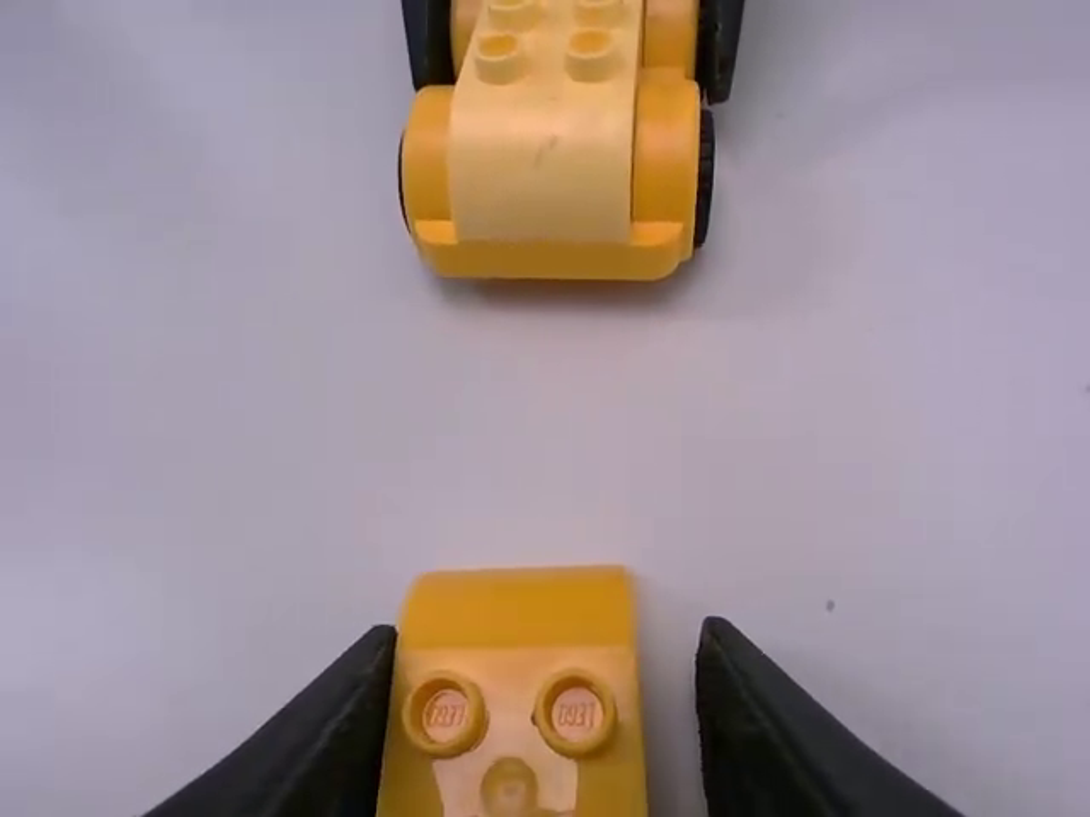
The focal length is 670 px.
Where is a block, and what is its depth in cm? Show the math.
Pixel: (515, 610)
Edges: (392, 691), (639, 691)
Apparent size = 639 - 392 = 247 px
Actual size ~ 3.1 cm
Depth = focal length * actual size / apparent size = 670 * 3.1 / 247 = 8.4 cm
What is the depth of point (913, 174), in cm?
15.0
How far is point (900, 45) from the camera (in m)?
0.17
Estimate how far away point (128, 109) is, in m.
0.20
